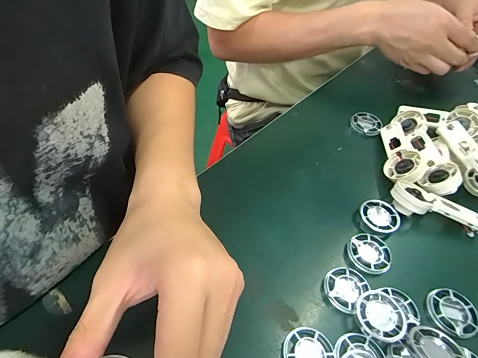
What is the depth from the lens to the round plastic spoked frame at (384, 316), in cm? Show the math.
Edge pixels: (381, 291), (381, 341)
Real span across the line of sight ≈ 4.2 cm
Apparent span = 341 - 291 = 50 px
Focal length ≈ 320 px
Depth = focal length · real span / apparent span = 320 · 4.2 / 50 = 26.9 cm
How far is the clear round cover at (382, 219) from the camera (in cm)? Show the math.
Edge pixels: (359, 216), (400, 216)
Real span across the line of sight ≈ 4.3 cm
Apparent span = 400 - 359 = 41 px
Depth = focal length · real span / apparent span = 320 · 4.3 / 41 = 33.6 cm
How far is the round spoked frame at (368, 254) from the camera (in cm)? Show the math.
Edge pixels: (345, 254), (391, 254)
Real span across the line of sight ≈ 4.5 cm
Apparent span = 391 - 345 = 46 px
Depth = focal length · real span / apparent span = 320 · 4.5 / 46 = 31.3 cm
